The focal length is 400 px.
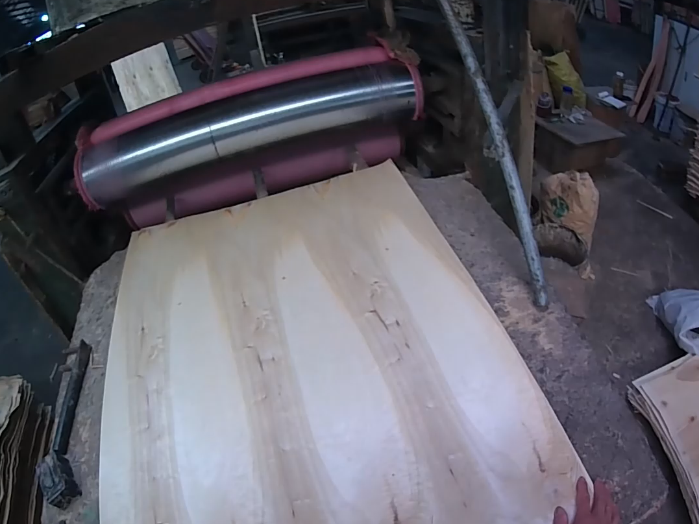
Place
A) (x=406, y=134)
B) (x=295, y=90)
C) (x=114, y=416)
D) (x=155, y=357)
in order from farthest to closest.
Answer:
1. (x=406, y=134)
2. (x=295, y=90)
3. (x=155, y=357)
4. (x=114, y=416)

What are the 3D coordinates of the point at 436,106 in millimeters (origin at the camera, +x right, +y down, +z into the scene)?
(320, -573, 1370)

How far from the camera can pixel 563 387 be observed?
0.66 meters

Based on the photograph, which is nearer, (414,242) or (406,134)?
(414,242)

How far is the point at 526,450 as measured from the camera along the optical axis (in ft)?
1.86

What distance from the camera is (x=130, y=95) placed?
391.8cm

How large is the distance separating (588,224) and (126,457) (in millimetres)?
2126

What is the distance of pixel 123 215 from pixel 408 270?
1.15 m

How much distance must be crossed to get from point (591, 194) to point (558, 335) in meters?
1.27

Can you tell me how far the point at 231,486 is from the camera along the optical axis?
0.58 meters

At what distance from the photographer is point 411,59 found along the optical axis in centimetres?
115.5

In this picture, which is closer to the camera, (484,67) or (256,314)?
(256,314)

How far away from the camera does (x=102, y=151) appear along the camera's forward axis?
1050mm

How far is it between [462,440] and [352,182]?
2.736ft

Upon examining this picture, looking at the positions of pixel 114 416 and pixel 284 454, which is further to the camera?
pixel 114 416

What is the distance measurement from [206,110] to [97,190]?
0.43 meters

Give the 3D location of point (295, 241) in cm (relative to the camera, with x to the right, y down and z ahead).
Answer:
(-14.4, -5.6, 106.0)

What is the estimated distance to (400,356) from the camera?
0.75 m

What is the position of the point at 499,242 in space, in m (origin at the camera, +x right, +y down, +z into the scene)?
(0.388, -0.052, 0.981)

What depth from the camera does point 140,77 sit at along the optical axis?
3983 millimetres

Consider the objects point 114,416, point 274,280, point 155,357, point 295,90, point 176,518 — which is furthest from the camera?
point 295,90

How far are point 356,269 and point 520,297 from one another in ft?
1.28

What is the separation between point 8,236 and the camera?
0.84 m
